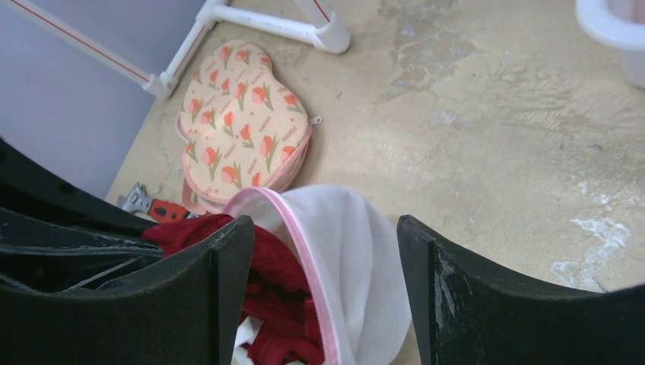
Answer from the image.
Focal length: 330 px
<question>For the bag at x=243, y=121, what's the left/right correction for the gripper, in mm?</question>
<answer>The horizontal offset in the image from the tool tip to the bag at x=243, y=121 is 113 mm to the left.</answer>
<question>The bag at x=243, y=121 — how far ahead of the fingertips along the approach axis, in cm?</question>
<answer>Along the tool axis, the bag at x=243, y=121 sits beyond the tool tip by 26.4 cm.</answer>
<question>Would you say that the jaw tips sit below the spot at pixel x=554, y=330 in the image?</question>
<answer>No.</answer>
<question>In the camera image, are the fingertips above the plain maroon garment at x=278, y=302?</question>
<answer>Yes.</answer>
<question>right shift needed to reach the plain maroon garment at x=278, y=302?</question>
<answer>no</answer>
